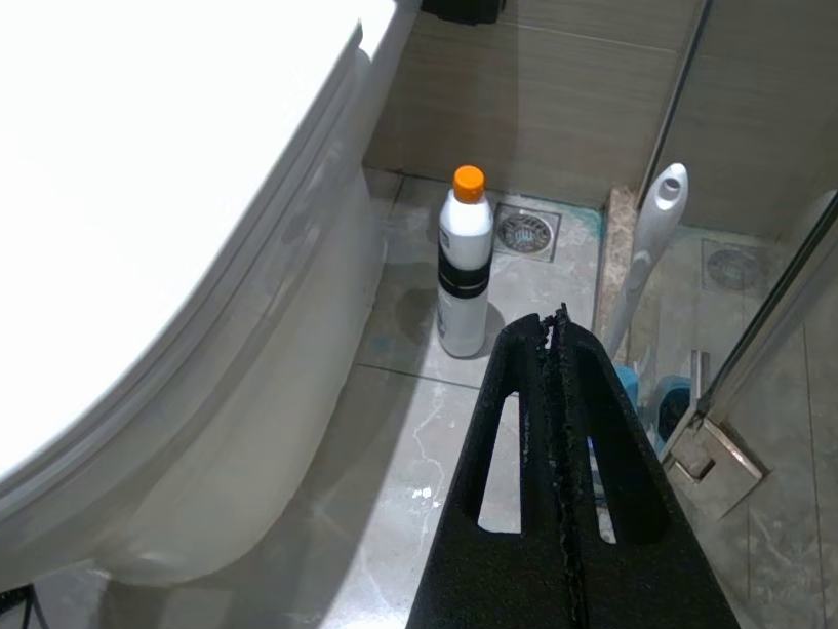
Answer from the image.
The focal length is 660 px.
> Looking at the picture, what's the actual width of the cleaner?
5.7cm.
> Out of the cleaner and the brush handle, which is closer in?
The brush handle.
